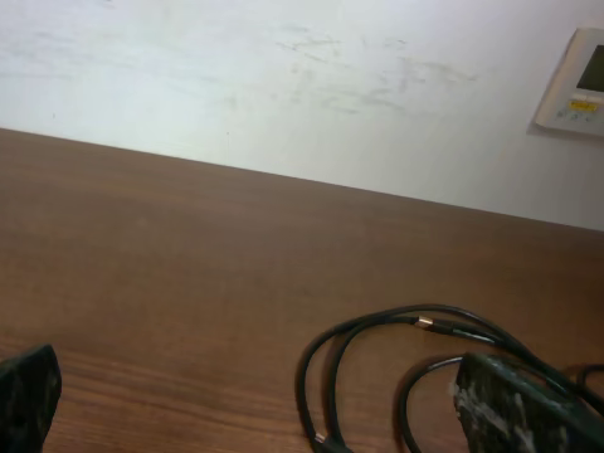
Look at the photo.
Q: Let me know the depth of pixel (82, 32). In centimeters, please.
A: 53.4 centimeters
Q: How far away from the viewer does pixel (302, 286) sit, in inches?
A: 16.0 inches
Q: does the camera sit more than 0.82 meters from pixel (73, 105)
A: nope
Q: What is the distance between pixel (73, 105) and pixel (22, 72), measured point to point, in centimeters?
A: 8.3 centimeters
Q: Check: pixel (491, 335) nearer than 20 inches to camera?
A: yep
